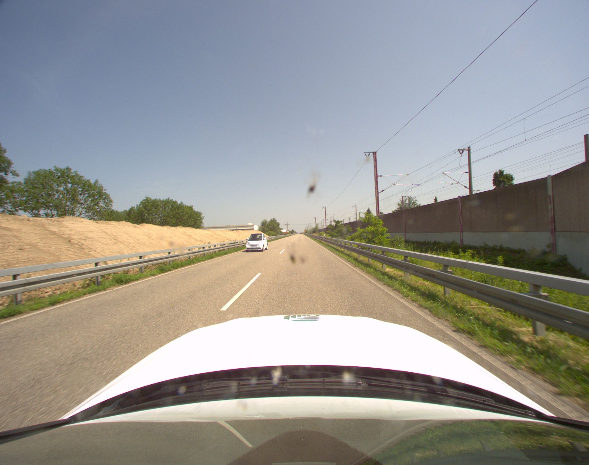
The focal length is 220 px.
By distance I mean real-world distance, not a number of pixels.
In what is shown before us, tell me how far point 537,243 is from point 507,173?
48529 mm

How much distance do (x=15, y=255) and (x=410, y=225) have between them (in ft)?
78.1

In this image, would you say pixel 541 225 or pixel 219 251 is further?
pixel 219 251

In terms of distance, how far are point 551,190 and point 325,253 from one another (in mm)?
11143

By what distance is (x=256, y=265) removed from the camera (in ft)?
34.5

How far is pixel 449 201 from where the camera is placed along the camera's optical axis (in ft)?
48.9

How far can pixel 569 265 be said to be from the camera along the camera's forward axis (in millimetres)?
7829

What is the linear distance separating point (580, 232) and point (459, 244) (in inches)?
208

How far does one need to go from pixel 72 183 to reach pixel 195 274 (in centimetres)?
2575

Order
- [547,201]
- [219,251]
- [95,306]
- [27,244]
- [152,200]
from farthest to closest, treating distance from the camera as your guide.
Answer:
1. [152,200]
2. [219,251]
3. [547,201]
4. [27,244]
5. [95,306]

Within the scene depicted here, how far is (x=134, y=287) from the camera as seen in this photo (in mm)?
6681

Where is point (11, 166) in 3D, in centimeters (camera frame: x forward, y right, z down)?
(1547, -2016, -451)

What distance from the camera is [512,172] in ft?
144

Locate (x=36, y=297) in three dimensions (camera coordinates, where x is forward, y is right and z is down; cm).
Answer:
(598, -711, 179)

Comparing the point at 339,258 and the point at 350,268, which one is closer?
the point at 350,268

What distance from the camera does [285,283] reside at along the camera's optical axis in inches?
260

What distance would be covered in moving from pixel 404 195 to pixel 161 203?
73164 millimetres

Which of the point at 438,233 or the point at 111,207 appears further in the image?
the point at 111,207

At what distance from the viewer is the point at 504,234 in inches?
433

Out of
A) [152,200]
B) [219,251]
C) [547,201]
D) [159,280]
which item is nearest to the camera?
[159,280]

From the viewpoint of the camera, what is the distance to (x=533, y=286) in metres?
3.23

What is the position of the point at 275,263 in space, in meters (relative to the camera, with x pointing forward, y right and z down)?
(10.83, -1.15, 1.58)

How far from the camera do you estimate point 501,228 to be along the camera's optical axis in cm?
1112
